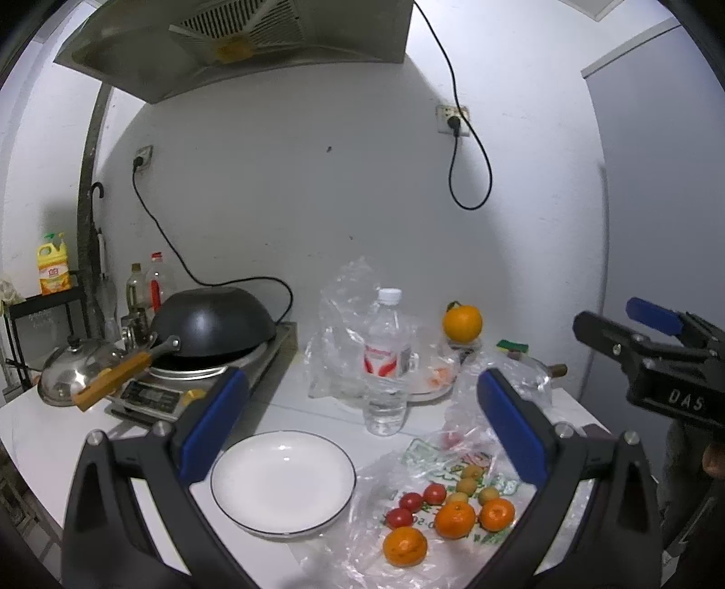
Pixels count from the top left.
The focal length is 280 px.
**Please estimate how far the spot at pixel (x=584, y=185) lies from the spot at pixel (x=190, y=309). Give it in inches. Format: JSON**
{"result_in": 43.9}

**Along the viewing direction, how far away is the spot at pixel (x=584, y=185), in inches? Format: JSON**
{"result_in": 24.3}

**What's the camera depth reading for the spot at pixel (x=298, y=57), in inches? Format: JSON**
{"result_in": 22.3}

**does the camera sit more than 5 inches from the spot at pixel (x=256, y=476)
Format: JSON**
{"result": true}

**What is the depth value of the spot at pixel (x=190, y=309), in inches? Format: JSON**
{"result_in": 18.2}

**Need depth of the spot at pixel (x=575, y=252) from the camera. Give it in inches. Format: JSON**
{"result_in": 25.9}

